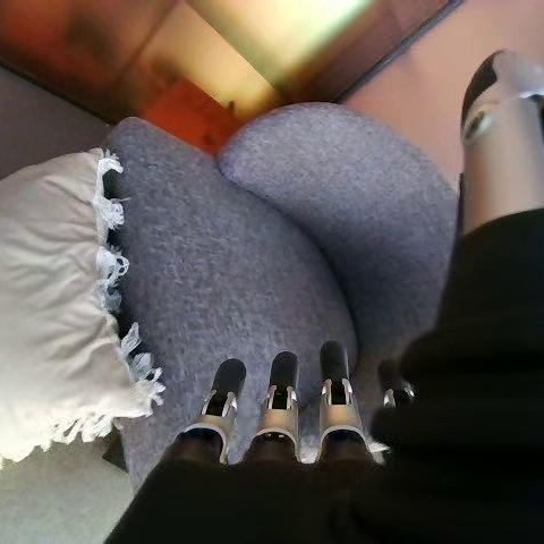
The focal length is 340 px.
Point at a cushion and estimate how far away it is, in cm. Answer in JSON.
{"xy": [44, 373], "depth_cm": 35.2}
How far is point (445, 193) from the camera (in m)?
0.84
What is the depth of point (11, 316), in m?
0.36
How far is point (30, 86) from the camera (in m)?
0.89
